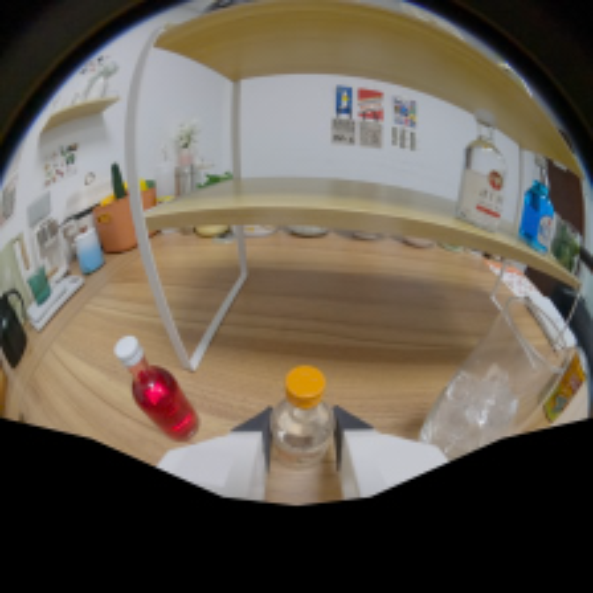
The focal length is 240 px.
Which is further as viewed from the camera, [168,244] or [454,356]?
[168,244]

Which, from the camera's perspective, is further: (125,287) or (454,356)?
(125,287)

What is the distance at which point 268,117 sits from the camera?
1431 mm

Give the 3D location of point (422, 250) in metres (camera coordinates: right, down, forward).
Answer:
(0.313, -0.120, 0.508)

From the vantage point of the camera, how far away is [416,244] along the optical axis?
0.522 meters

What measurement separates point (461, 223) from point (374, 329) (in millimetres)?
176

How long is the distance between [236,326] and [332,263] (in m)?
0.223

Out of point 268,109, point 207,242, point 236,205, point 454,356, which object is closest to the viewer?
point 236,205

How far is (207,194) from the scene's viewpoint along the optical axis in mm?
169

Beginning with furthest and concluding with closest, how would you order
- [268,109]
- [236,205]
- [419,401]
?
[268,109] → [419,401] → [236,205]

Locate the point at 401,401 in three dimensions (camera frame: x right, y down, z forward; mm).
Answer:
(98, 96, 185)

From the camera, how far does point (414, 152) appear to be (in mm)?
1435

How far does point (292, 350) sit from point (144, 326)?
0.204 m

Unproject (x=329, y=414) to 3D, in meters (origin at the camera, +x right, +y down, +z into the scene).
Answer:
(0.018, 0.065, 0.117)

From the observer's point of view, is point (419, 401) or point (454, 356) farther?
point (454, 356)

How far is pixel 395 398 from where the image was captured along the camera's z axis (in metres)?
0.189

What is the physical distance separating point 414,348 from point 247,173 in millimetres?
1935

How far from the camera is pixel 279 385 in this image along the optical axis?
0.205 meters

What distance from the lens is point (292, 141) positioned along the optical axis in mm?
1542

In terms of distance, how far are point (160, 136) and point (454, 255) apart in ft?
4.681

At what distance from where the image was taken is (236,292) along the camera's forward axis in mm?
330

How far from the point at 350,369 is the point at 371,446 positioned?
0.471 ft

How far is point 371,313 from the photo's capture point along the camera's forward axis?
29.6 centimetres
